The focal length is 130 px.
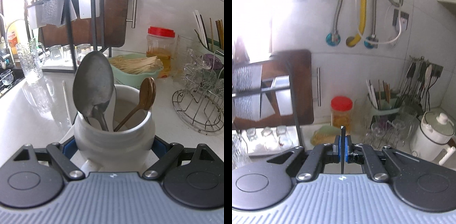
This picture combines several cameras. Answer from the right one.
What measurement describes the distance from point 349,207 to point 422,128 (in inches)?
21.26

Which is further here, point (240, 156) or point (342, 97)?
point (342, 97)

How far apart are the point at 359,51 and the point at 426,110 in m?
0.733

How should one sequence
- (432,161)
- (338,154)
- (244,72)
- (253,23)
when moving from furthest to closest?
(432,161) > (253,23) > (244,72) > (338,154)

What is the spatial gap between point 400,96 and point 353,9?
0.478 meters

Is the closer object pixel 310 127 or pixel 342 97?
pixel 342 97

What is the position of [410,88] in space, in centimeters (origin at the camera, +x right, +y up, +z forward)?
(35.8, 12.2, 61.8)

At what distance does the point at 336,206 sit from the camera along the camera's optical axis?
40 mm

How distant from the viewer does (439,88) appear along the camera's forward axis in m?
0.808

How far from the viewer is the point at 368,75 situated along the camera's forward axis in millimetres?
568

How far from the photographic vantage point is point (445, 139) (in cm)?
39.0

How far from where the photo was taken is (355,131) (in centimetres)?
62.3

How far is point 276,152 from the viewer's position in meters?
0.449

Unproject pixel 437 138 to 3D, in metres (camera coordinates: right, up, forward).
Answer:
(0.369, -0.109, 0.402)

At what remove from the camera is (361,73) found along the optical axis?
1.813 ft

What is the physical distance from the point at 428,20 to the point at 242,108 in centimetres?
94.7

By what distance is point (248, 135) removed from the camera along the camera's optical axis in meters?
0.416

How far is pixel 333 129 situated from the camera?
548 mm

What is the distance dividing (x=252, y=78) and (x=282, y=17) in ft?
0.822

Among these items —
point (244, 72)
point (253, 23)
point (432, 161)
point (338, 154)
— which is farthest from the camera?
point (432, 161)

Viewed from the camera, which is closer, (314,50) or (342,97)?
(314,50)

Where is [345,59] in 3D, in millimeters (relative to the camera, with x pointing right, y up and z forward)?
(8, 213, 496)

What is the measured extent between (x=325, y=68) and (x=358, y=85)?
17.6cm
